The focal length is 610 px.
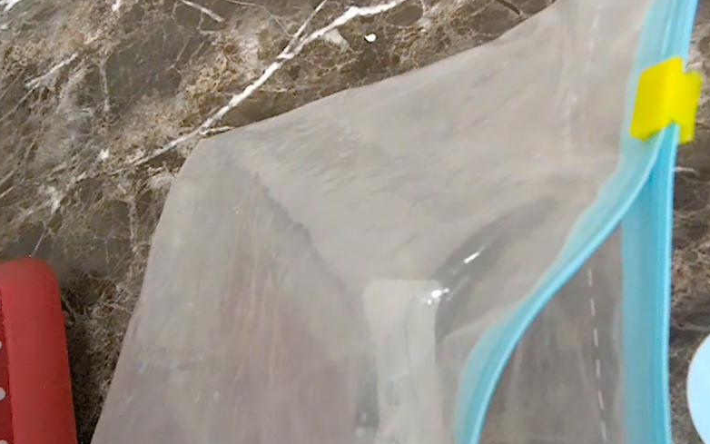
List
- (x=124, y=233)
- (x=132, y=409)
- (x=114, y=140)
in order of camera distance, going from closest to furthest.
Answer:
(x=132, y=409) → (x=124, y=233) → (x=114, y=140)

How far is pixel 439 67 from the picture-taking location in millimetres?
308

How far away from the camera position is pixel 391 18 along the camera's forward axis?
13.07 inches

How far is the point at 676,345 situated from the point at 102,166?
346 mm

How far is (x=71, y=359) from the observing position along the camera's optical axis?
0.386 meters

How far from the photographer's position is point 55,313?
37.0 centimetres

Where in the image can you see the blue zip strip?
(650, 278)

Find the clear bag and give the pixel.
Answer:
(330,278)

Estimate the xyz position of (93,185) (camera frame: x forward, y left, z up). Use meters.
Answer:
(0.413, 0.157, 0.024)

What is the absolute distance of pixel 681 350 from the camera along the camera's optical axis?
22.8cm

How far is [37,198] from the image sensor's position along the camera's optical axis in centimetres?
43.5

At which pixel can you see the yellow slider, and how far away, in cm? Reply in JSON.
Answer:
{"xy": [665, 100], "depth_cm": 10.5}

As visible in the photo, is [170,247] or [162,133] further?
[162,133]

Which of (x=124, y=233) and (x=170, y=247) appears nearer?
(x=170, y=247)

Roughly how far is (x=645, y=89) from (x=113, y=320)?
334mm

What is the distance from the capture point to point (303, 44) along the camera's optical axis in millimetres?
358

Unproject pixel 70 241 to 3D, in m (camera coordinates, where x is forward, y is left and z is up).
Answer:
(0.411, 0.168, -0.008)

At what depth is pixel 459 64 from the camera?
0.303m

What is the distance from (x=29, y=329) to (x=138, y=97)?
141 millimetres

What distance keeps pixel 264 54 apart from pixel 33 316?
17.8 centimetres
